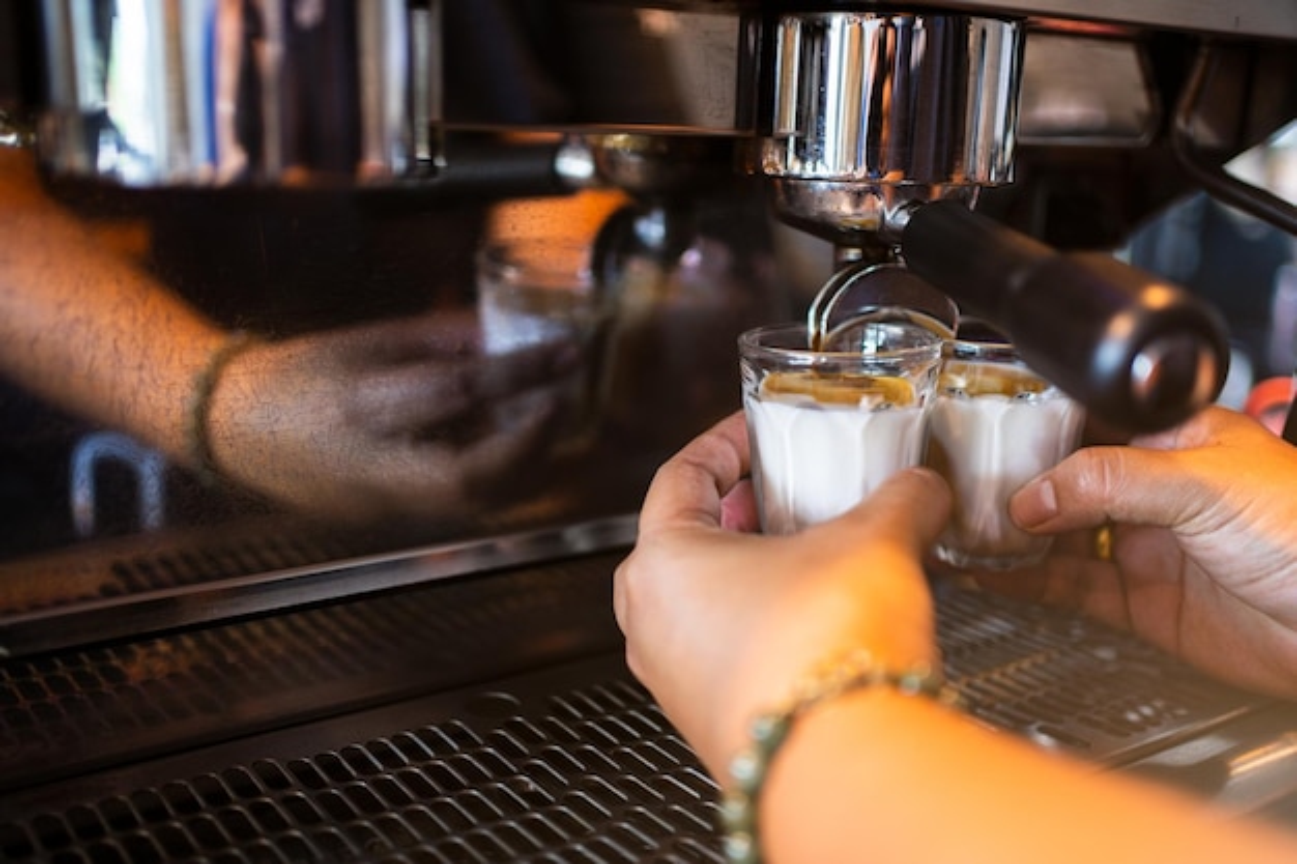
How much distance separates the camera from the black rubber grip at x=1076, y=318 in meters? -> 0.521 metres.
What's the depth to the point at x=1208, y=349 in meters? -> 0.519 metres.
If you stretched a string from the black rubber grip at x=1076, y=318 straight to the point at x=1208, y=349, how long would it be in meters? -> 0.034 metres.
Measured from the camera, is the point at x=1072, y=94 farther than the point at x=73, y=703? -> Yes.
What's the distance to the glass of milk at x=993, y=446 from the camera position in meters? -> 0.712 metres.
